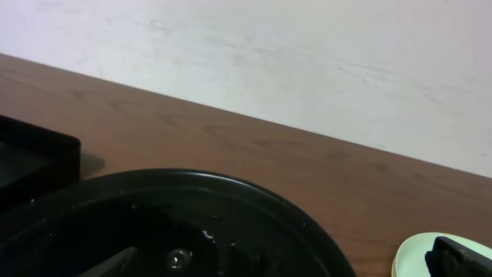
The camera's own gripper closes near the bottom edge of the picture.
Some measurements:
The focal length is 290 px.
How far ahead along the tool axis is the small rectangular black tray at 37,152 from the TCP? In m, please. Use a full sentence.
Projected onto the approach axis, the distance from the fingertips to the small rectangular black tray at 37,152 comes to 0.277 m.
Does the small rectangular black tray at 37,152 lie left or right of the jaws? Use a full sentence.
The side of the gripper that the small rectangular black tray at 37,152 is on is the left.
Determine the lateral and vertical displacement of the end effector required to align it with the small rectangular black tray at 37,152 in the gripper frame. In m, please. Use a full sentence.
Aligning the claw with the small rectangular black tray at 37,152 in the gripper frame takes 0.323 m to the left and 0.078 m down.
